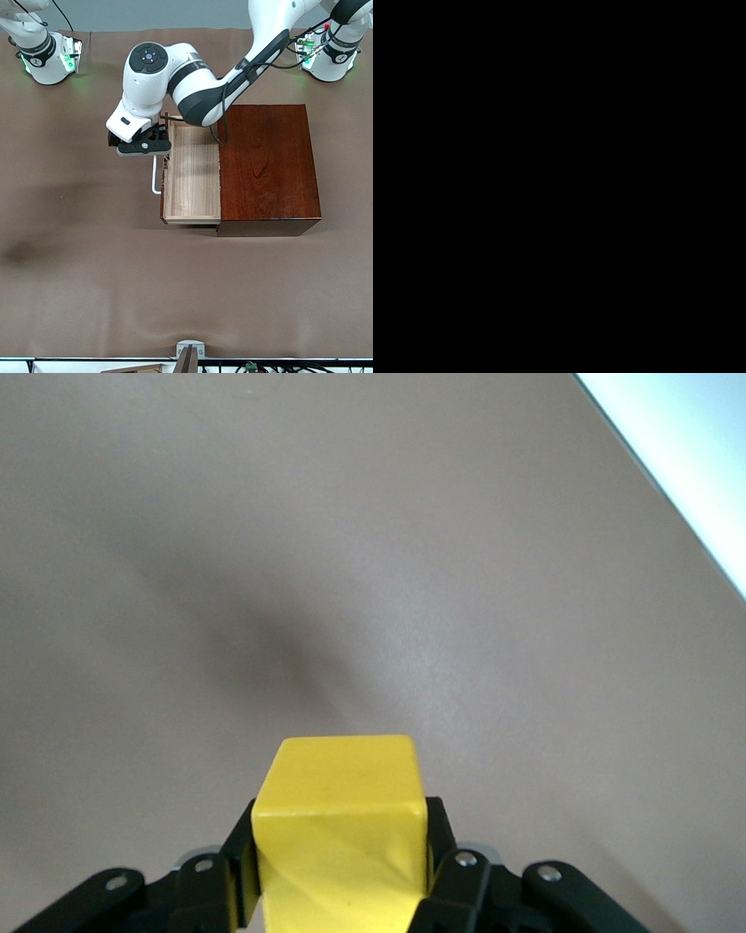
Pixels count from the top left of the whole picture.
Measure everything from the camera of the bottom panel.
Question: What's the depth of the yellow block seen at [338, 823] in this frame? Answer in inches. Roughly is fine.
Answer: 5 in

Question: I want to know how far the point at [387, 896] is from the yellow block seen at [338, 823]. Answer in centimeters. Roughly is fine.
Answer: 3 cm

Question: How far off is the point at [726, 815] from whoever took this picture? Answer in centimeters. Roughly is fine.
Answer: 34 cm

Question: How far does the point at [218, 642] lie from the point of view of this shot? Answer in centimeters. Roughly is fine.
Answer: 31 cm

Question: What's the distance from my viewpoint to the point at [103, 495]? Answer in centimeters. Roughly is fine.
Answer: 29 cm

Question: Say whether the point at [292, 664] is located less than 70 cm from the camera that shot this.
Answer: yes

